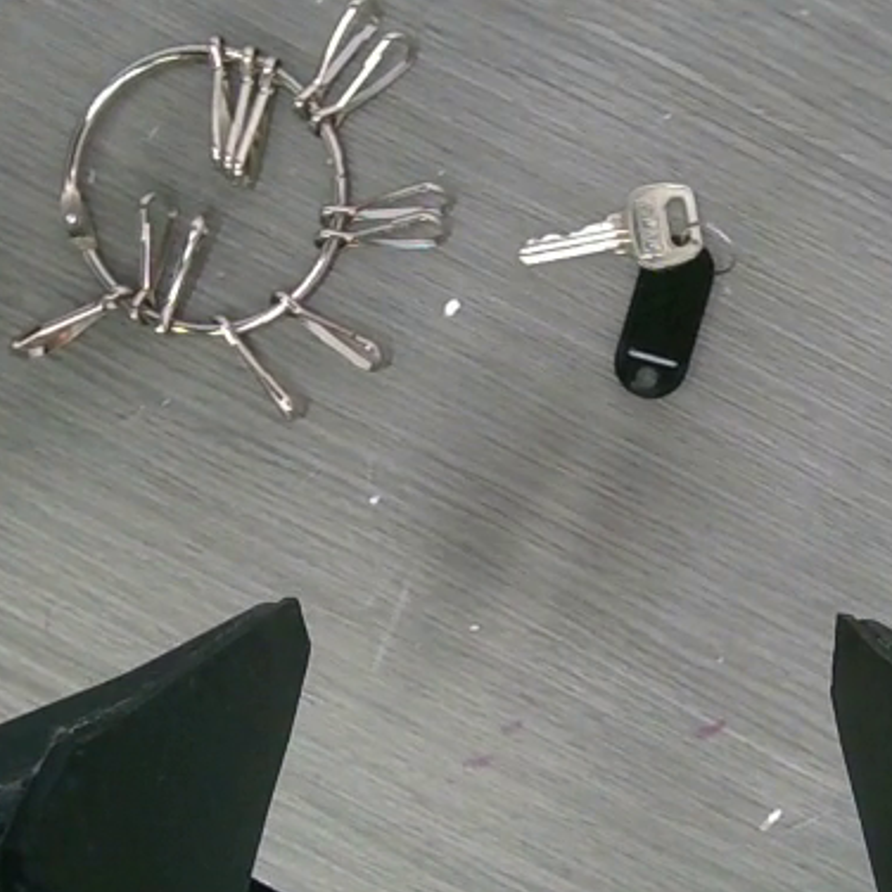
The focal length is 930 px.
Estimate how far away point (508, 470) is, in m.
0.28
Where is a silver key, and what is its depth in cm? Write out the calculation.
Pixel: (658, 228)
Edges: (521, 249), (699, 219)
Size in pixels = sqrt((699 - 521)^2 + (249 - 219)^2) = 181 px
Actual size ≈ 5.3 cm
Distance = focal length * actual size / size in pixels = 930 * 5.3 / 181 = 27.2 cm
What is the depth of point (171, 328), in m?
0.28
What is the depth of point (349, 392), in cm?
27.9
